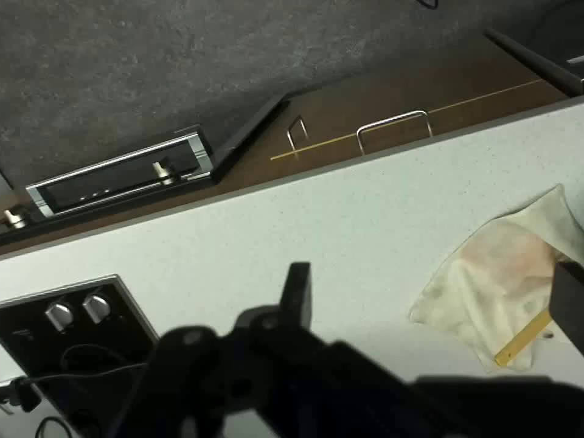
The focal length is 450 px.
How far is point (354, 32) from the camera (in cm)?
137.6
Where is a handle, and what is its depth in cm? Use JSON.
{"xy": [410, 114], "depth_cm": 68.4}
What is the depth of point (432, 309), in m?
0.649
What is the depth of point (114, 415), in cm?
88.0
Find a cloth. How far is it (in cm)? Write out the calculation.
Location: (485, 292)
Edge pixels: (454, 334), (564, 197)
Span in the image = √((564 − 454)² + (334 − 197)²) = 176 px
Actual span ≈ 24.9 cm
Depth = focal length × actual span ÷ span in the image = 450 × 24.9 ÷ 176 = 63.7 cm
